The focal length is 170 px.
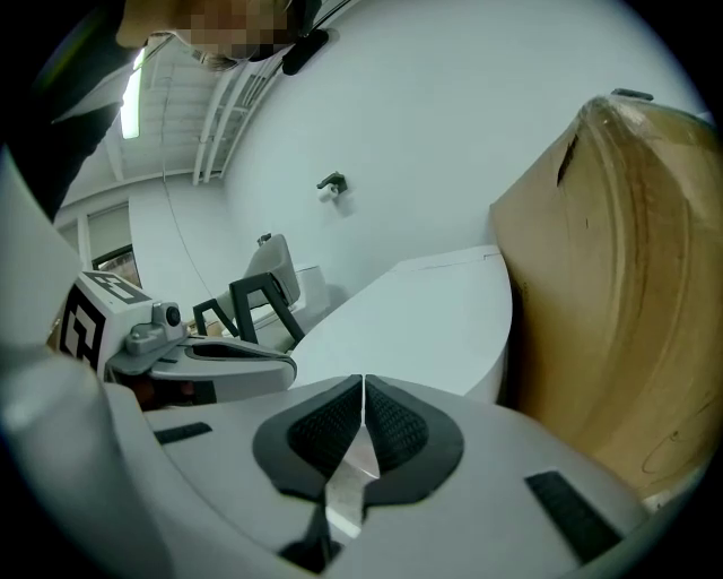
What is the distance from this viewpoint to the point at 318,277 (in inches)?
45.66

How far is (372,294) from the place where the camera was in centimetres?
46.6

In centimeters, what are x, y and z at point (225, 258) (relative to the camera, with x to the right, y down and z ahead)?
(-205.2, -49.4, 211.4)

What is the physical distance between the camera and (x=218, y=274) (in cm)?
204.2

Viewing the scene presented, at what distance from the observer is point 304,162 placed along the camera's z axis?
3.528 feet

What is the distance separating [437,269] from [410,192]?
54.5 centimetres

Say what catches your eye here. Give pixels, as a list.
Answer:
- lid (418, 317)

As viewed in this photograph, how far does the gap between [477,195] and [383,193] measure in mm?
482

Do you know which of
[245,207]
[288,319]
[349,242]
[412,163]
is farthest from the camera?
[245,207]

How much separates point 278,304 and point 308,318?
688 mm

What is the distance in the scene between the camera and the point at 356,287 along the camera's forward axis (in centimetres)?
123.8

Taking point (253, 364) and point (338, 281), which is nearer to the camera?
point (253, 364)

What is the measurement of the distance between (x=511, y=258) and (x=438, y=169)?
0.611 metres

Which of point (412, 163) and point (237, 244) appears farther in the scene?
point (237, 244)

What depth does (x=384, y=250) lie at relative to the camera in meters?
1.004

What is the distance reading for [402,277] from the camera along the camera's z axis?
1.722 ft

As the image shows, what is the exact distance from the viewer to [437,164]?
66.3 cm

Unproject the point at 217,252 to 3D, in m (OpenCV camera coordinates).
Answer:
(-2.143, -0.571, 2.030)
